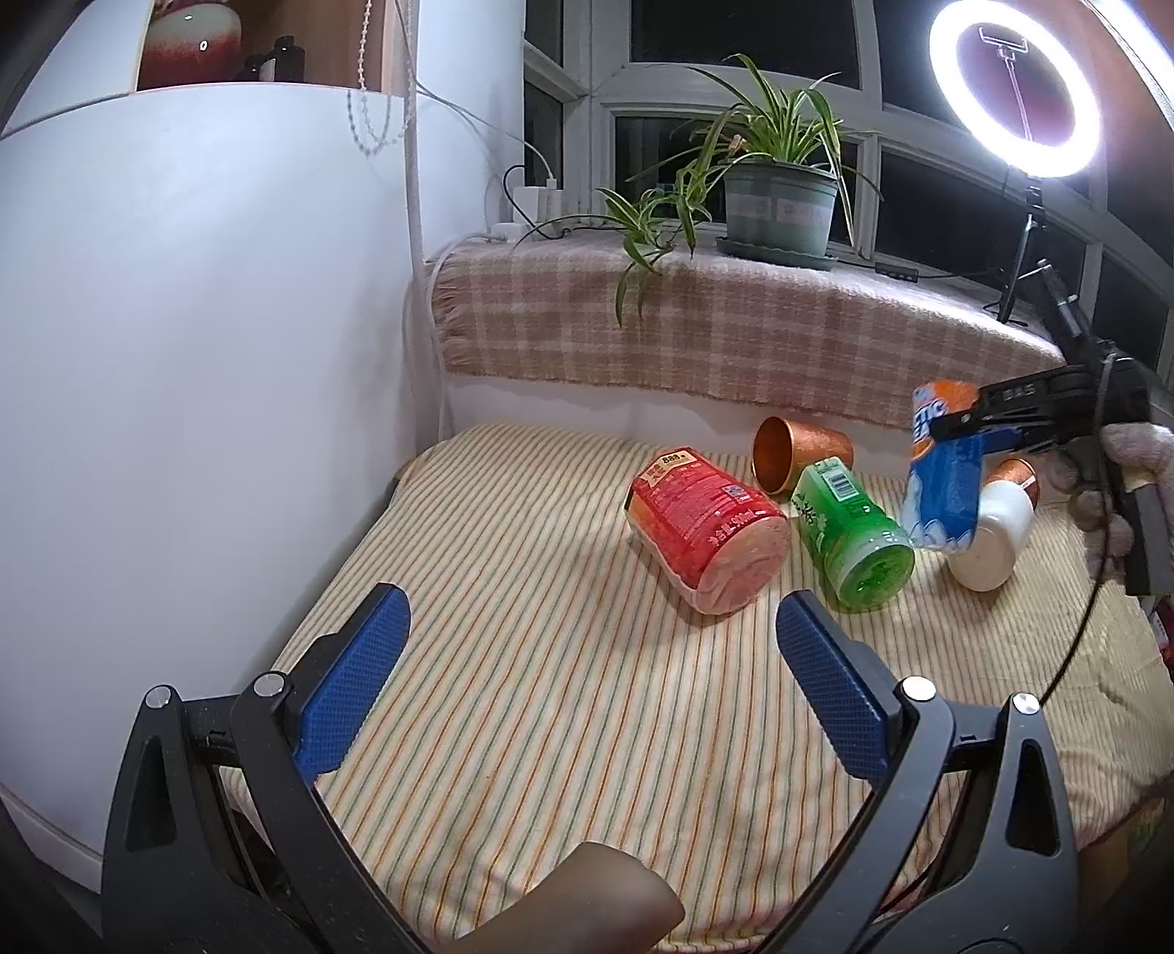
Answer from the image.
Operator: If the items were numbered upward starting from the bottom of the picture, which of the potted plant or the green cup at (852,529) gets the smaller number?
Robot: the green cup
Operator: When the potted plant is dragged toward the photo's centre, which side of it leads, left or right?
Robot: left
Operator: If you covered the left half of this photo with your hand, would most of the potted plant still be visible?
Robot: yes
